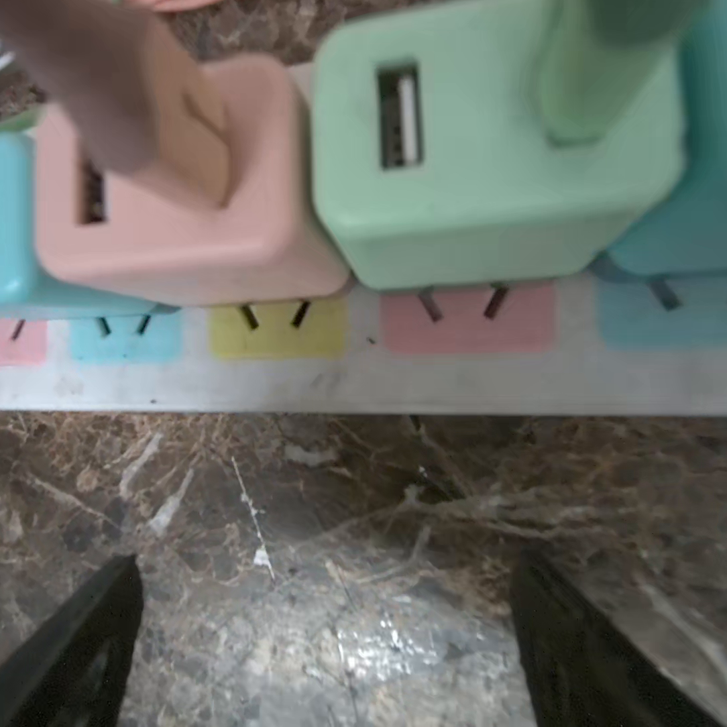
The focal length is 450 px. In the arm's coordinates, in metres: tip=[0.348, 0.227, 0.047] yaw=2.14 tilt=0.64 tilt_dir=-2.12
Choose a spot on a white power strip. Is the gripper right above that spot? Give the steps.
White power strip: at (310, 382)
Spot straight below the gripper: (358, 525)
Gap right in the picture: about -0.003 m
Gap up in the picture: about 0.038 m
Picture right, in the arm's axes = (cos(yaw), sin(yaw)) = (cos(2.14), sin(2.14)) = (-0.539, 0.842)
Picture up, in the arm's axes = (-sin(yaw), cos(yaw)) = (-0.842, -0.539)
Move = gap right * picture right + gap up * picture up = -0.003 * (-0.539, 0.842) + 0.038 * (-0.842, -0.539) = (-0.030, -0.023) m
Target = tip + move = (0.348, 0.227) + (-0.030, -0.023) = (0.318, 0.204) m
Length of the move = sqrt((-0.030)^2 + (-0.023)^2) = 0.038 m
Lined up (within 0.02 m)? 0.038 >= 0.02, so no
